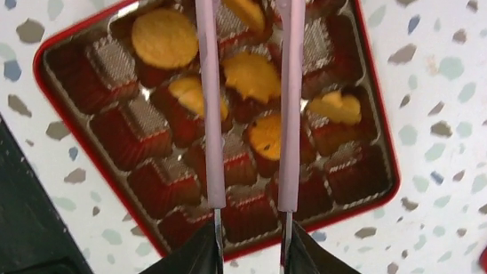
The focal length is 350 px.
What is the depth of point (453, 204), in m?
0.324
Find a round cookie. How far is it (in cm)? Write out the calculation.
Position in the image: (164, 36)
Edges: (165, 9), (165, 68)
Span in the image = 68 - 9 = 59 px
Physical span ≈ 3.6 cm
Distance = focal length × physical span / span in the image = 350 × 3.6 / 59 = 21.4 cm
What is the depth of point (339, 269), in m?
0.091
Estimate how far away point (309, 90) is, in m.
0.229
